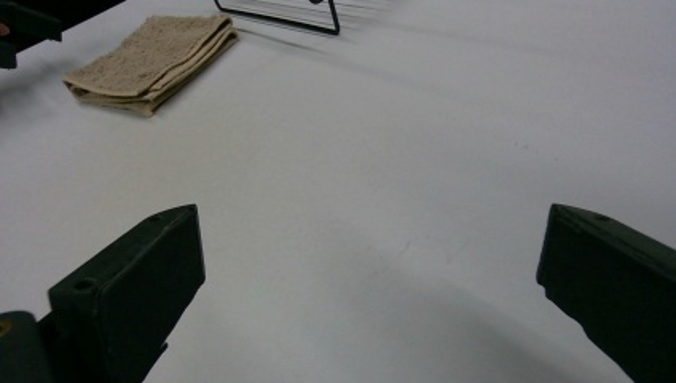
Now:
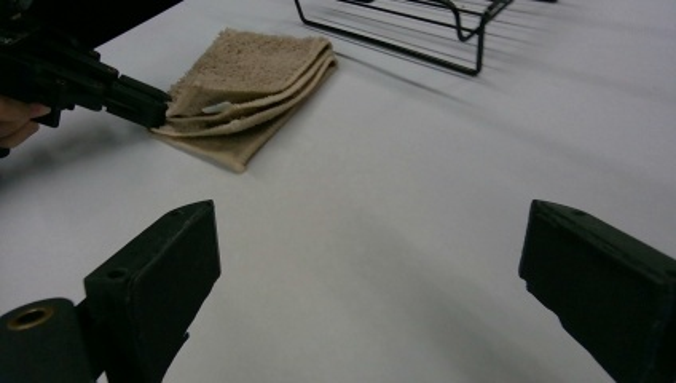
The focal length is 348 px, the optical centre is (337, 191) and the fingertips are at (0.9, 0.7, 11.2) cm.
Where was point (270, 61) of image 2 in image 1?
[183, 35]
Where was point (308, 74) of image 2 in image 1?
[210, 43]
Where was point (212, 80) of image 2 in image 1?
[134, 52]
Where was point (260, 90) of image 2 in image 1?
[170, 56]
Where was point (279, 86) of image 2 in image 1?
[186, 52]
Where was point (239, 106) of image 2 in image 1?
[152, 70]
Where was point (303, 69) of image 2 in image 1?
[206, 38]
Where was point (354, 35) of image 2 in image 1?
[255, 15]
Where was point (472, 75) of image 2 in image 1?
[335, 35]
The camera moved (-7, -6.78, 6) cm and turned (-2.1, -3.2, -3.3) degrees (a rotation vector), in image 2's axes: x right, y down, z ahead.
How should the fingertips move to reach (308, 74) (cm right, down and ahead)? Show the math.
Same point in image 1: (210, 43)
Lens distortion: small
Corrected for the turn = (210, 43) rotated by (2.1, 3.2, 3.3) degrees = (239, 24)
Shift in x = 239 - 308 = -69 px
Pixels from centre = 239 - 337 = -98 px
Depth = (focal length · move right - pixels from centre · move ahead) / shift = (348 · (-7) - (-98) · 6) / (-69) = (-2436 - (-588)) / (-69) = -1848 / (-69) = 26.8 cm
Right of the camera = (x - centre x) · depth / focal length = (308 - 337) · 26.8 / 348 = -2.2 cm
Down from the camera = (y - centre y) · depth / focal length = (74 - 191) · 26.8 / 348 = -9.0 cm
From the fingertips = (right, down, depth) - fingertips = (-2.2, -9.0, 26.8) - (0.9, 0.7, 11.2) = (-3.1, -9.7, 15.6) cm
Would the fingertips close on that exact spot? no
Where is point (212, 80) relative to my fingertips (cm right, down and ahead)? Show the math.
Same point in image 1: (134, 52)
Lens distortion: small
Corrected for the turn = (134, 52) rotated by (2.1, 3.2, 3.3) degrees = (165, 31)
Shift in y = 31 - 80 = -49 px
Pixels from centre = 31 - 191 = -160 px
Depth = (focal length · move down - pixels from centre · move ahead) / shift = (348 · (-6.78) - (-160) · 6) / (-49) = (-2359.44 - (-960)) / (-49) = -1399.44 / (-49) = 28.6 cm
Right of the camera = (x - centre x) · depth / focal length = (212 - 337) · 28.6 / 348 = -10.3 cm
Down from the camera = (y - centre y) · depth / focal length = (80 - 191) · 28.6 / 348 = -9.1 cm
From the fingertips = (right, down, depth) - fingertips = (-10.3, -9.1, 28.6) - (0.9, 0.7, 11.2) = (-11.2, -9.8, 17.4) cm
Would the fingertips close on that exact spot? no
